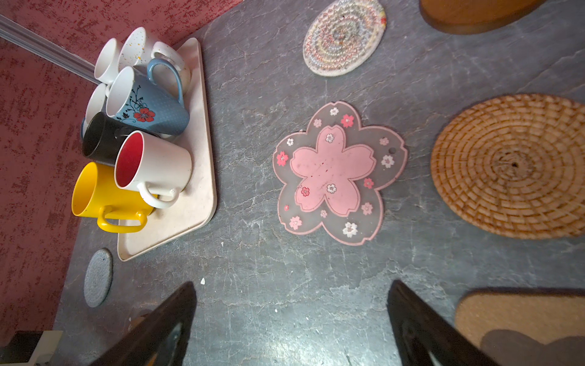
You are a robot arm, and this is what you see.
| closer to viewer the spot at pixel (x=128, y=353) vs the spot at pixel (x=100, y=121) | spot at pixel (x=128, y=353) |
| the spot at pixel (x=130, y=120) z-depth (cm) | 32.3 |
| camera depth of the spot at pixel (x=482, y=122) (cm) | 17.3 |
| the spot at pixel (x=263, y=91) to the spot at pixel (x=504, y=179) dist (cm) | 28.8 |
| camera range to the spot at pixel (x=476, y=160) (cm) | 17.0 |
